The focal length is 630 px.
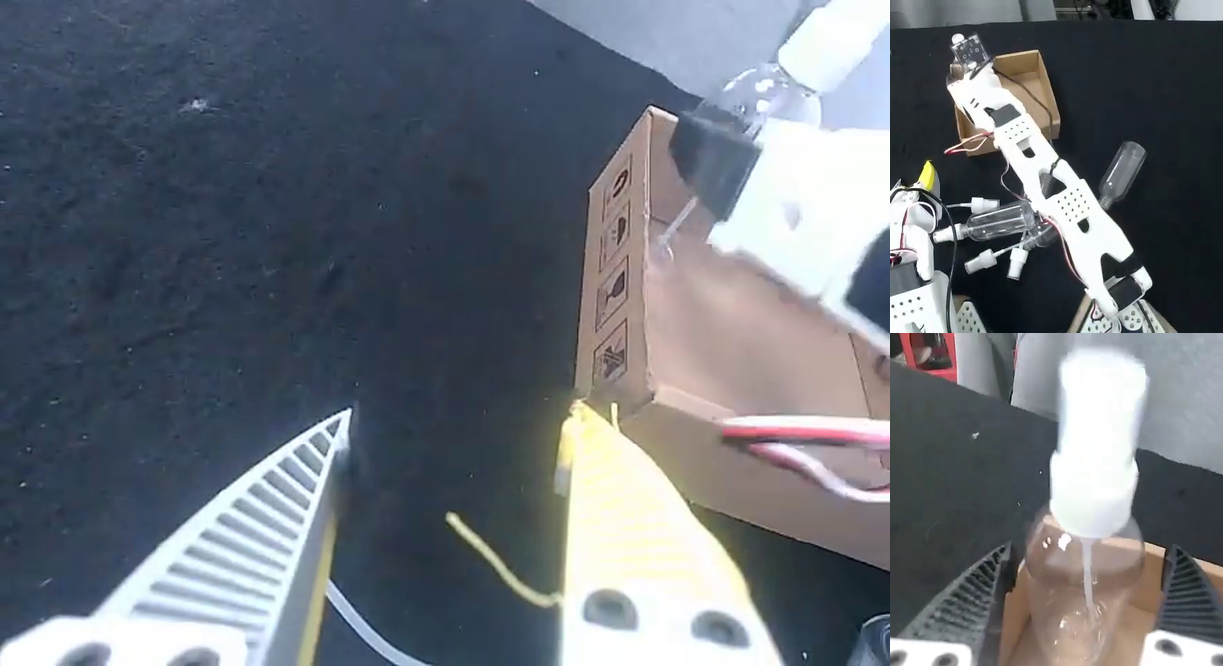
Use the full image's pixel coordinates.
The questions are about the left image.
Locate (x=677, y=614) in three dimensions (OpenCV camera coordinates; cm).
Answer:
(3.0, 3.5, 7.8)

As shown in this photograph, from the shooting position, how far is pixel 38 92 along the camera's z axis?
0.26 metres

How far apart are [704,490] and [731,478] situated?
1.2 centimetres

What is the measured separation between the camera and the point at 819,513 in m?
0.23

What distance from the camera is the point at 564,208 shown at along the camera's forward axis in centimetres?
32.8

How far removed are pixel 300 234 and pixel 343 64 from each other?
12.9 centimetres

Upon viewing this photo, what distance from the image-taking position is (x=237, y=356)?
8.80 inches

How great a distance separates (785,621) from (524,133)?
0.26 meters

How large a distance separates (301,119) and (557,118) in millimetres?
157

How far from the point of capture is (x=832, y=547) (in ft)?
0.83

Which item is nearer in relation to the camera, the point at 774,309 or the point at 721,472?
the point at 721,472

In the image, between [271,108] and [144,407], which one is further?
[271,108]

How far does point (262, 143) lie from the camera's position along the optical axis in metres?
0.29

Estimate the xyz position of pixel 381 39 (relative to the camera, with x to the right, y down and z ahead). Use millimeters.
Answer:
(-28, -167, 367)

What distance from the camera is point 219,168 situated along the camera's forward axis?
0.27 metres

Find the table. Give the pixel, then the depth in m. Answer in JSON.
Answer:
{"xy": [210, 208], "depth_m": 0.258}

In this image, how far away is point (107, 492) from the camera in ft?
0.61

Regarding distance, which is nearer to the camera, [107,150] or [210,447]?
[210,447]
